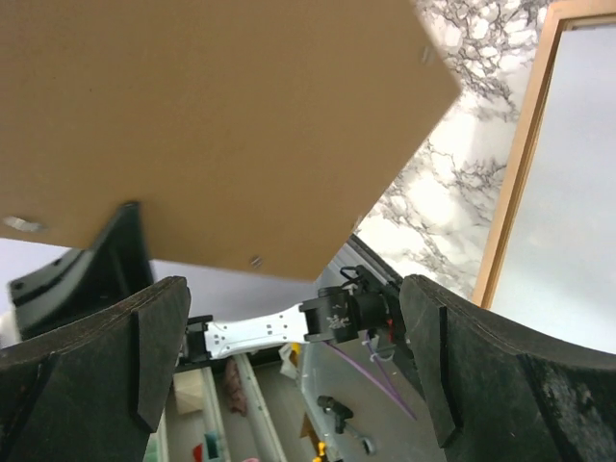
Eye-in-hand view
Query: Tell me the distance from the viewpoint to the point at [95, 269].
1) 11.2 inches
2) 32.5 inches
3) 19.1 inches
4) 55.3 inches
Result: 1) 11.2 inches
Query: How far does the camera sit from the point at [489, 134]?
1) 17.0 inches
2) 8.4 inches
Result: 1) 17.0 inches
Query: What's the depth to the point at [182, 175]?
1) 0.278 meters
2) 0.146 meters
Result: 1) 0.278 meters
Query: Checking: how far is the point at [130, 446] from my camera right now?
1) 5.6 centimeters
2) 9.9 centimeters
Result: 2) 9.9 centimeters
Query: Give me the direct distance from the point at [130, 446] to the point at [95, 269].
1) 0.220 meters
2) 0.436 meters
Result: 1) 0.220 meters
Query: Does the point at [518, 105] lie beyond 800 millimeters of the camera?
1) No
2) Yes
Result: 1) No
